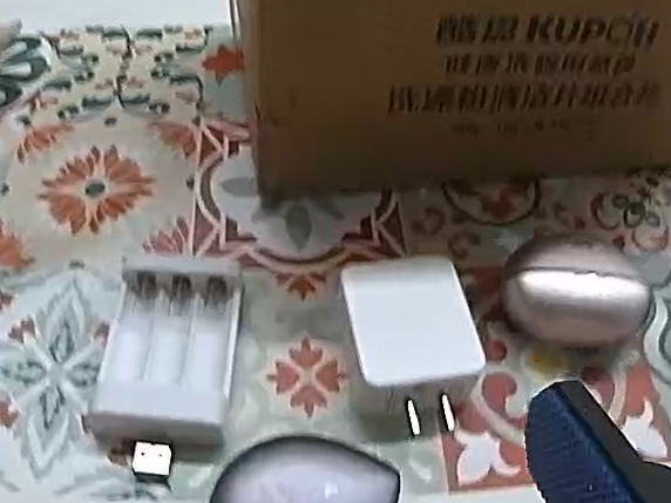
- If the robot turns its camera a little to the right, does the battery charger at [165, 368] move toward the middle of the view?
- no
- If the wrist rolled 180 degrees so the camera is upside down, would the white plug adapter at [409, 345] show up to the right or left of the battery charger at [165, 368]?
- left
